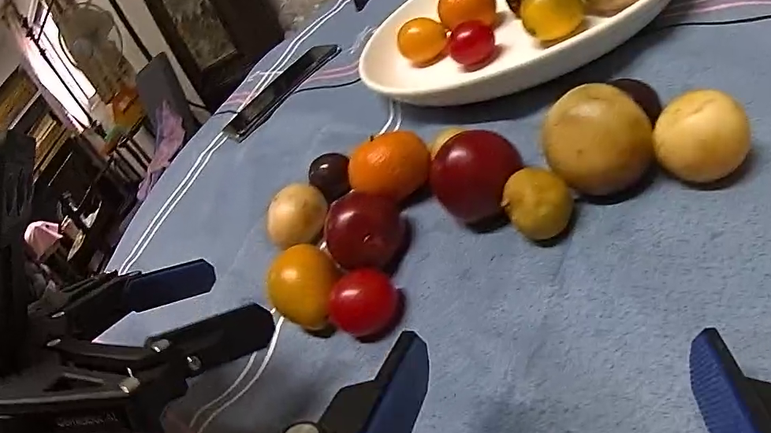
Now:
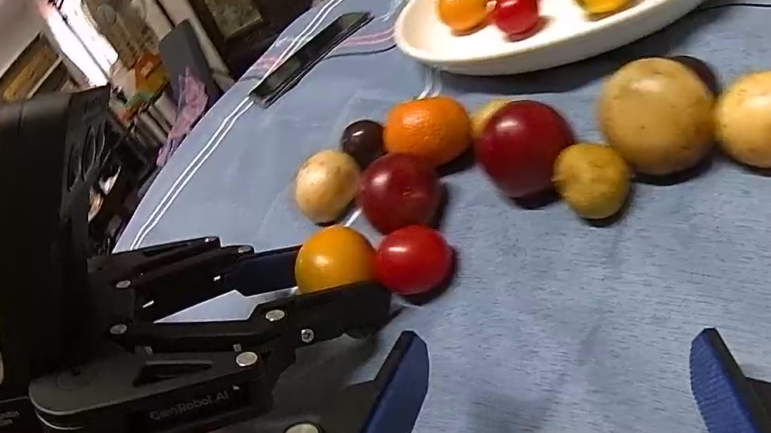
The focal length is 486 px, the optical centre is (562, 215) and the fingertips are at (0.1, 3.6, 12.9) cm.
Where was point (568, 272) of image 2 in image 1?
[518, 292]
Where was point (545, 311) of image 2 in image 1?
[497, 329]
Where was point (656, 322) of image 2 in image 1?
[599, 334]
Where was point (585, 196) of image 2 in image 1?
[530, 219]
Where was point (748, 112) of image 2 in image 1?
[681, 130]
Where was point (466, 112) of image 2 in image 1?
[424, 145]
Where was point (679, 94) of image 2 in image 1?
[616, 118]
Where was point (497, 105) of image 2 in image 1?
[449, 136]
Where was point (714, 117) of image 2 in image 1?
[652, 137]
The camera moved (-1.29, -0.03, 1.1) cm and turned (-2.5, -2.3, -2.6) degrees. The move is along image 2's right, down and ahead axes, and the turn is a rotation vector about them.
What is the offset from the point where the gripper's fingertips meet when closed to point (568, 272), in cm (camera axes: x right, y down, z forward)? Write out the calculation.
Same point in image 1: (518, 292)
Lens distortion: small
Corrected for the turn = (518, 292) rotated by (2.5, 2.3, 2.6) degrees = (535, 269)
Shift in x = 535 - 568 = -33 px
Pixels from centre = 535 - 562 = -27 px
Depth = (focal length * move right - pixels from centre * move ahead) / shift = (486 * (-1.29) - (-27) * 1.1) / (-33) = (-626.94 - (-29.7)) / (-33) = -597.24 / (-33) = 18.1 cm
Right of the camera = (x - centre x) * depth / focal length = (568 - 562) * 18.1 / 486 = 0.2 cm
Down from the camera = (y - centre y) * depth / focal length = (272 - 215) * 18.1 / 486 = 2.1 cm
From the fingertips = (right, down, depth) - fingertips = (0.2, 2.1, 18.1) - (0.1, 3.6, 12.9) = (0.1, -1.5, 5.2) cm
Would closing now pinch that exact spot? no
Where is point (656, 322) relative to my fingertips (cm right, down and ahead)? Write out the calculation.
Same point in image 1: (599, 334)
Lens distortion: small
Corrected for the turn = (599, 334) rotated by (2.5, 2.3, 2.6) degrees = (613, 314)
Shift in x = 613 - 656 = -43 px
Pixels from centre = 613 - 562 = 51 px
Depth = (focal length * move right - pixels from centre * move ahead) / shift = (486 * (-1.29) - 51 * 1.1) / (-43) = (-626.94 - 56.1) / (-43) = -683.04 / (-43) = 15.9 cm
Right of the camera = (x - centre x) * depth / focal length = (656 - 562) * 15.9 / 486 = 3.1 cm
Down from the camera = (y - centre y) * depth / focal length = (322 - 215) * 15.9 / 486 = 3.5 cm
From the fingertips = (right, down, depth) - fingertips = (3.1, 3.5, 15.9) - (0.1, 3.6, 12.9) = (3.0, -0.1, 3.0) cm
Would closing now pinch that exact spot? no
